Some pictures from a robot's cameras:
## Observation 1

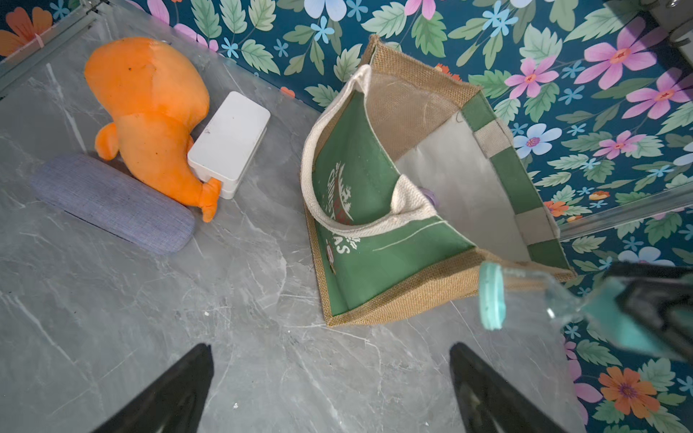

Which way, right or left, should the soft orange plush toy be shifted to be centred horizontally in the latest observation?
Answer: right
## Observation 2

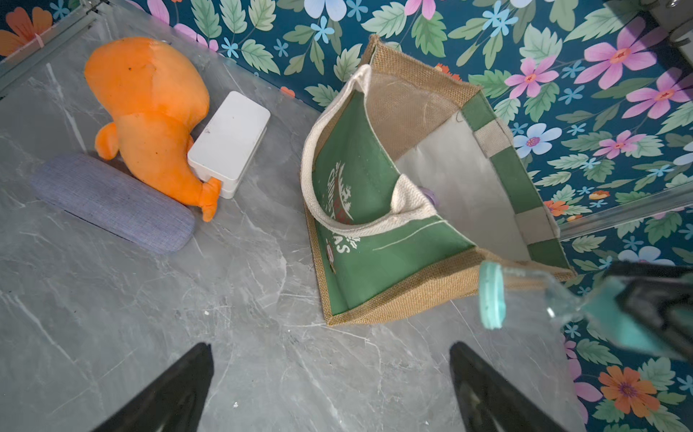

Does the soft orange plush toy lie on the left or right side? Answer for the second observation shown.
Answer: left
